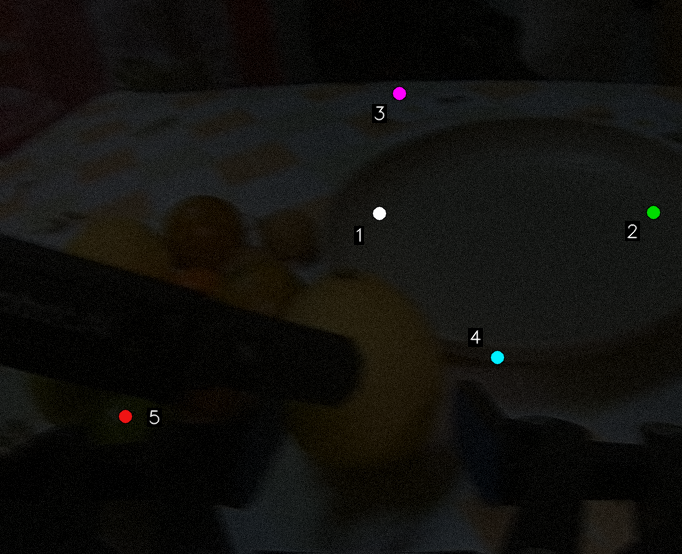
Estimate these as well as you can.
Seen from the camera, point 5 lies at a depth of seventeen centimetres.
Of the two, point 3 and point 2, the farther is point 3.
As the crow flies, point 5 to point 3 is thirty-nine centimetres.
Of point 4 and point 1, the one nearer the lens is point 4.
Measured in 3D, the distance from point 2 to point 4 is thirteen centimetres.
